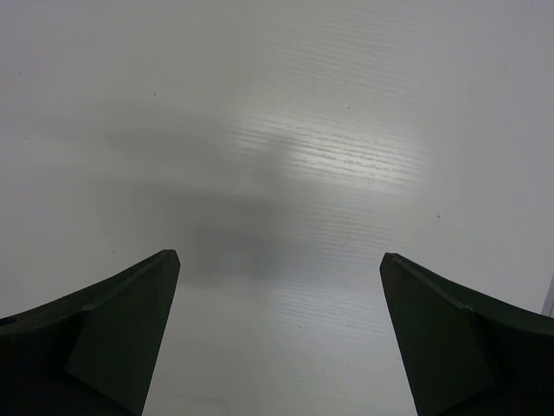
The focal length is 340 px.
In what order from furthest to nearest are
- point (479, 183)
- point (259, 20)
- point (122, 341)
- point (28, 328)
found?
point (479, 183), point (259, 20), point (122, 341), point (28, 328)

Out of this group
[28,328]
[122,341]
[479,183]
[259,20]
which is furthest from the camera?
[479,183]

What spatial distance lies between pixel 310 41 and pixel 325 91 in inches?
1.56

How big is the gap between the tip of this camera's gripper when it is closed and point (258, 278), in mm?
149

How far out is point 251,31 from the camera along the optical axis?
0.260 meters

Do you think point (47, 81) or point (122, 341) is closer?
point (122, 341)

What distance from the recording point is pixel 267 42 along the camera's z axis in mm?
261

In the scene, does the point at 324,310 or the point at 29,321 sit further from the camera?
the point at 324,310

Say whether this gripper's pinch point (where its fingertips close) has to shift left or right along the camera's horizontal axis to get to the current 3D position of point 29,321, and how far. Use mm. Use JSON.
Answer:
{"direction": "left", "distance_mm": 52}

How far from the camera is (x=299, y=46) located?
26.2cm

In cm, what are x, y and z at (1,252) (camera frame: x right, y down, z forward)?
(-23.8, 3.4, 28.4)

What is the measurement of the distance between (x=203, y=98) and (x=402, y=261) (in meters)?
0.206

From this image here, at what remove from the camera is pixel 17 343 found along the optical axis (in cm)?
5.9

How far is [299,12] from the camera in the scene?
25.8 centimetres

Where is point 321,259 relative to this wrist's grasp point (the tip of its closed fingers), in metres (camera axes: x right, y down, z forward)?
(0.035, 0.019, 0.142)

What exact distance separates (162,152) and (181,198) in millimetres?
40

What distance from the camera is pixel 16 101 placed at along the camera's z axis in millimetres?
265

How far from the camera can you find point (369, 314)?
300 mm

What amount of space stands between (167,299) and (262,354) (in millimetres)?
194

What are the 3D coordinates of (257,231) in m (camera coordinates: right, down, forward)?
(-0.022, 0.016, 0.286)

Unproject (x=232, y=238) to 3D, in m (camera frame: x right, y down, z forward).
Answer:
(-0.043, 0.022, 0.286)

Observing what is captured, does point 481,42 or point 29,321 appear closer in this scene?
point 29,321

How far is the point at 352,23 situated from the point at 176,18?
13.5 centimetres

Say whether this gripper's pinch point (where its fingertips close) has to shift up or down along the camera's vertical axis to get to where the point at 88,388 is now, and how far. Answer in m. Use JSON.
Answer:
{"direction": "down", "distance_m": 0.021}

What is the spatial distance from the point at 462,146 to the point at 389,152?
6.0cm

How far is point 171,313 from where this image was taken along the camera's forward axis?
0.296 metres

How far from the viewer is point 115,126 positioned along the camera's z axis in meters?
0.269
